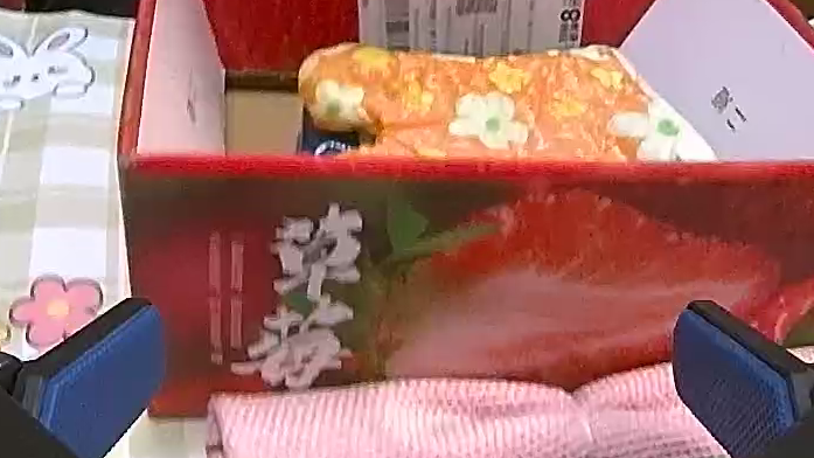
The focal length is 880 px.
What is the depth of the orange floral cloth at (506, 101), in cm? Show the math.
Actual size ≈ 17.6 cm
Edge pixels: (302, 99), (668, 104)
Apparent size = sqrt((668 - 302)^2 + (104 - 99)^2) = 366 px
Distance = focal length * actual size / apparent size = 880 * 17.6 / 366 = 42.3 cm
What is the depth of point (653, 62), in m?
0.487
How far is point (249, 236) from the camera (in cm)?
26.1
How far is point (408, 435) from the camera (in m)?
0.285
